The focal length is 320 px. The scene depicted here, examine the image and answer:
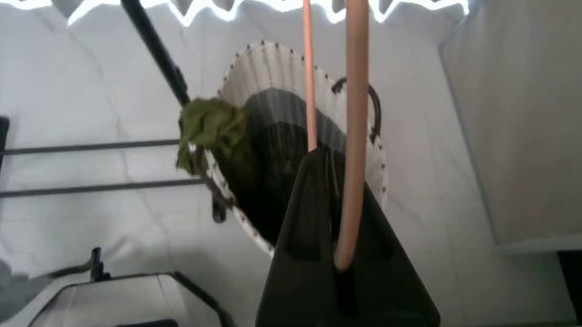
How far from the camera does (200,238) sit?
3.351 feet

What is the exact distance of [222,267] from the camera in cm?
100.1

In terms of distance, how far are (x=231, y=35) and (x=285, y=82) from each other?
55.8 cm

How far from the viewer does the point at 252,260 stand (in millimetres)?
1009

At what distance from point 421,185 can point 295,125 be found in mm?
489

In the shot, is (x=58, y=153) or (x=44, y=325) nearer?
(x=44, y=325)

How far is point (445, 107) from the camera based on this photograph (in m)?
1.174

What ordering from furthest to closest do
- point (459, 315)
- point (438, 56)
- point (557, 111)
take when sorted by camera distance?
point (438, 56)
point (459, 315)
point (557, 111)

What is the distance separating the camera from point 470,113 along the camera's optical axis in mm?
1111

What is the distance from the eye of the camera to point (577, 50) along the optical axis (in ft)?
2.535

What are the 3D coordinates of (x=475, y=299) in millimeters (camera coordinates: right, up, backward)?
(590, -436, -999)

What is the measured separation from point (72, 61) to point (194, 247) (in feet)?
2.684

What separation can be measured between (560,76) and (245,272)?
103.1 cm

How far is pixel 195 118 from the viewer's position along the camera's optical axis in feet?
1.862

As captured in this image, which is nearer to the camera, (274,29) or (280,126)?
(280,126)

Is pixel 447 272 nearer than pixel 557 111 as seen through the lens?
No

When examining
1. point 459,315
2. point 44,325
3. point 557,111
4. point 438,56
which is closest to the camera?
point 44,325

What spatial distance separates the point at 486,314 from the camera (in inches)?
38.87

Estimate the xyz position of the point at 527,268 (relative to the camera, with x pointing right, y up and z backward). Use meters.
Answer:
(0.785, -0.349, -1.029)

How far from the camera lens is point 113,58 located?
3.892ft

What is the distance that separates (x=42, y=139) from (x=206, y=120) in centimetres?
86.4

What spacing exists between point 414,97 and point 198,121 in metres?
0.888

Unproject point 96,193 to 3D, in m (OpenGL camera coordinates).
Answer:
(-0.629, -0.097, -1.048)
